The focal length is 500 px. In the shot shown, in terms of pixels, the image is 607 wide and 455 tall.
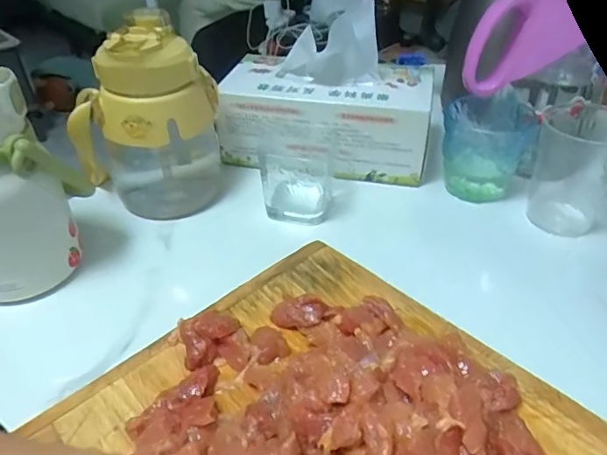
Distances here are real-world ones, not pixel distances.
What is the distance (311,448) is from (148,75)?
12.64 inches

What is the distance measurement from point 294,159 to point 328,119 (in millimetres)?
59

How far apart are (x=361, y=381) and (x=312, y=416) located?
0.033 meters

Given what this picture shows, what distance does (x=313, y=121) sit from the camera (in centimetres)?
52.3

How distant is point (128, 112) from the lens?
1.449 feet

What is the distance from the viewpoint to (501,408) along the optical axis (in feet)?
0.932

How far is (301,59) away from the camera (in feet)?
1.799

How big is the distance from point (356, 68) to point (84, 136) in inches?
11.40

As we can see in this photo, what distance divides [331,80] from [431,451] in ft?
1.335

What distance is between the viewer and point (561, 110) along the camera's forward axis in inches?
19.57

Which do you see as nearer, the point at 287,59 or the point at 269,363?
the point at 269,363

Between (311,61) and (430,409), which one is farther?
(311,61)

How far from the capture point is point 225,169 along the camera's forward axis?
561 millimetres

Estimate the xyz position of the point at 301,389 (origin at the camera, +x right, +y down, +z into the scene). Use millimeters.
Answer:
(-1, 93, 283)

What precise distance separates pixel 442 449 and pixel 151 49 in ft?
1.226

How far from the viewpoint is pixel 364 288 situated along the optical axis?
1.267 feet

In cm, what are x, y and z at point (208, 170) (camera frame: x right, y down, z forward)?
(-10.6, -6.5, 55.8)

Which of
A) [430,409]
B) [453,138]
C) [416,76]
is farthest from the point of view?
[416,76]

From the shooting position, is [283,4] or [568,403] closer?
[568,403]

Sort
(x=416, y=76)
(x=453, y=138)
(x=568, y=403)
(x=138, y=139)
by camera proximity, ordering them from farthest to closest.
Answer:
(x=416, y=76)
(x=453, y=138)
(x=138, y=139)
(x=568, y=403)

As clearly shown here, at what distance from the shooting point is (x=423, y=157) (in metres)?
0.531

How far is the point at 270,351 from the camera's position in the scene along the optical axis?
1.103ft

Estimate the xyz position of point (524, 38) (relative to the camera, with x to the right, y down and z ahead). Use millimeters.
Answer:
(224, -192, 504)
